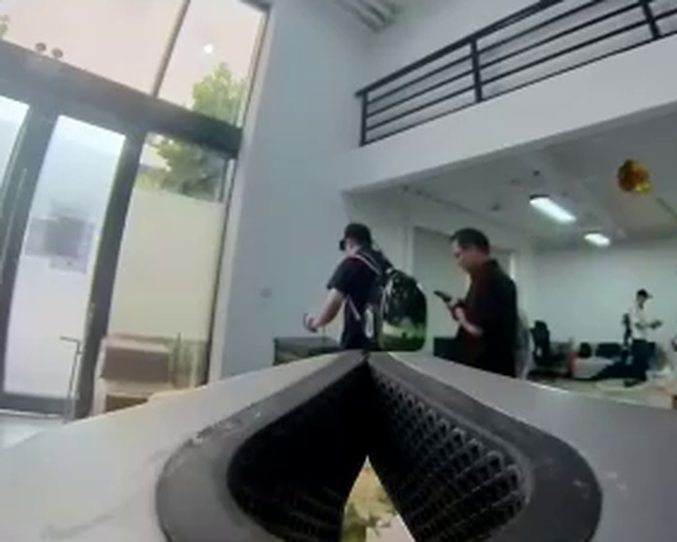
**Question:** Would you say the spot at pixel (208, 352) is behind the spot at pixel (326, 109), depth-wise, from the camera's view? Reply YES or NO.
**Answer:** NO.

**Question:** How much distance separates the camera from the spot at pixel (165, 254), in m?
**Answer:** I'd say 2.94 metres.

**Question:** Say which is more distant from the camera: the spot at pixel (485, 80) or the spot at pixel (516, 99).
**Answer:** I think the spot at pixel (485, 80).

